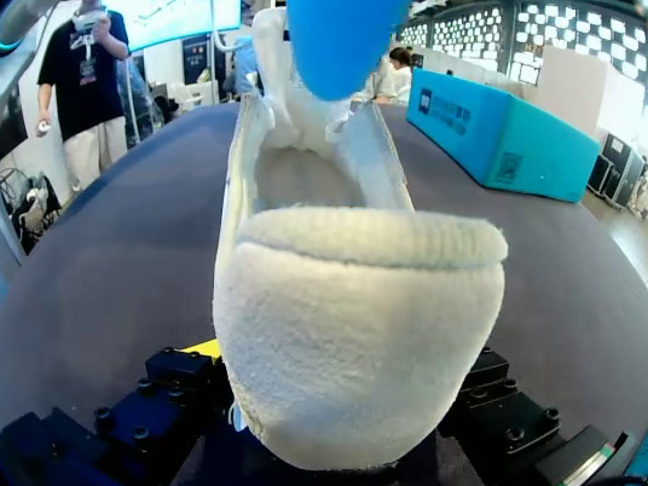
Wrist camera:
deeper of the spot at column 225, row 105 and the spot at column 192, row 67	the spot at column 192, row 67
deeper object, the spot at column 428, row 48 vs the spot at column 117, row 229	the spot at column 428, row 48
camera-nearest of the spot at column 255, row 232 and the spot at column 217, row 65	the spot at column 255, row 232
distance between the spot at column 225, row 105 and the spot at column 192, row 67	437.5 centimeters
